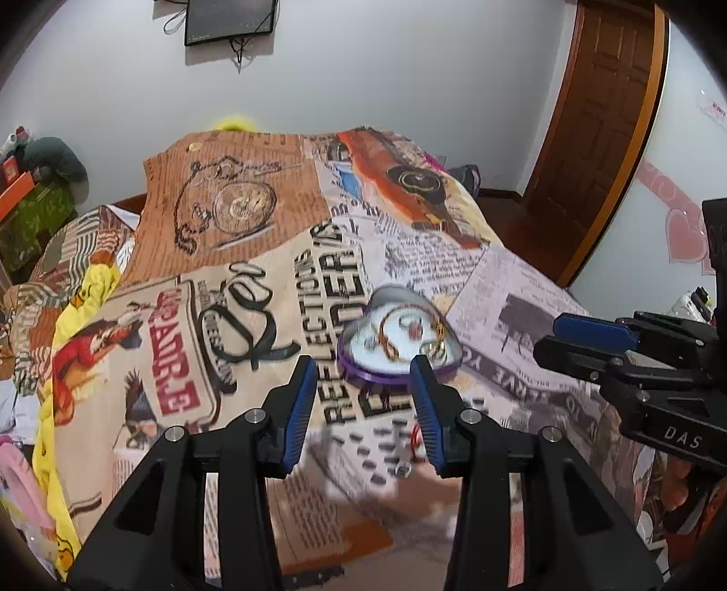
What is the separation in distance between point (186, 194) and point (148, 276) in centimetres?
17.4

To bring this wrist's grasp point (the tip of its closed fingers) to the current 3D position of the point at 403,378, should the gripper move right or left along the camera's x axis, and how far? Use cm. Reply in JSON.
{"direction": "right", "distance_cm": 2.9}

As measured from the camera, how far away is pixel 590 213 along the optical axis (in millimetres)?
1327

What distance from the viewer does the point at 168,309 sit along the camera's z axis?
250mm

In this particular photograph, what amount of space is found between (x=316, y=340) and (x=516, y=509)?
0.215 m

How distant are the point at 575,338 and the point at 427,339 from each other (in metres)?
0.122

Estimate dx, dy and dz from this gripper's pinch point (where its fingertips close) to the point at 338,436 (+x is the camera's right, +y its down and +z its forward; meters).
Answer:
(-0.018, 0.065, 0.046)

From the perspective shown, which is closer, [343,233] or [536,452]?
[536,452]

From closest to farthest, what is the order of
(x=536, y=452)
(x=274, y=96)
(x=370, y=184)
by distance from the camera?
(x=536, y=452)
(x=370, y=184)
(x=274, y=96)

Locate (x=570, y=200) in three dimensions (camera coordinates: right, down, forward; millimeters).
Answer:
(1419, -638, 1460)

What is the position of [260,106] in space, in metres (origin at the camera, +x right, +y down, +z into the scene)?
(-0.491, -0.877, 1.035)

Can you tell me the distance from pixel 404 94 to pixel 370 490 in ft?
5.225

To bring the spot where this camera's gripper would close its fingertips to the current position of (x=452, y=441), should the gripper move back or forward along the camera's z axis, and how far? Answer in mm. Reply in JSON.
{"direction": "back", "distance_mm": 60}

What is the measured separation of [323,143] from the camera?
708 mm

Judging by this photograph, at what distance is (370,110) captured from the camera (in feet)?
4.028

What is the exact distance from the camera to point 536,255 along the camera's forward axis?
152.0cm

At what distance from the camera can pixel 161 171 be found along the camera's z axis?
0.444 m

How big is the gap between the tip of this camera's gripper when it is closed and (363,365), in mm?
77

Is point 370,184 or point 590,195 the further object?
point 590,195

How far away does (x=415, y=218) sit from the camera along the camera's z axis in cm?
58.5

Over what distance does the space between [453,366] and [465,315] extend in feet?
0.296

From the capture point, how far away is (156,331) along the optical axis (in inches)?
8.66

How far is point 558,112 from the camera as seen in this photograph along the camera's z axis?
1.297m

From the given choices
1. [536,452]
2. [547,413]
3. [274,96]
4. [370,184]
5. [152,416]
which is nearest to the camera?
[536,452]

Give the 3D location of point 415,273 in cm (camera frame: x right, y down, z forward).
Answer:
(5.8, -2.2, 31.5)

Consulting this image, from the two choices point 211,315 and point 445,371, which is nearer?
point 445,371

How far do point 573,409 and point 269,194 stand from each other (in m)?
0.567
